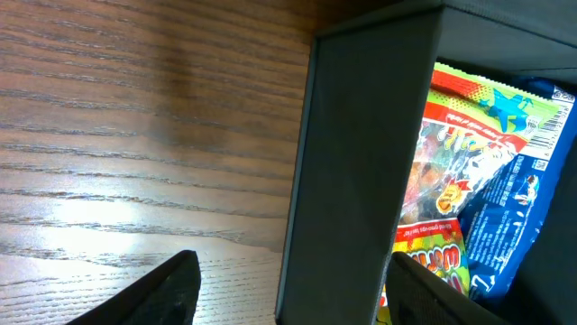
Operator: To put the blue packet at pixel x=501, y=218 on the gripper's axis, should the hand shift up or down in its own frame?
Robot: down
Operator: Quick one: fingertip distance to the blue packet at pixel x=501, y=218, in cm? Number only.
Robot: 17.7
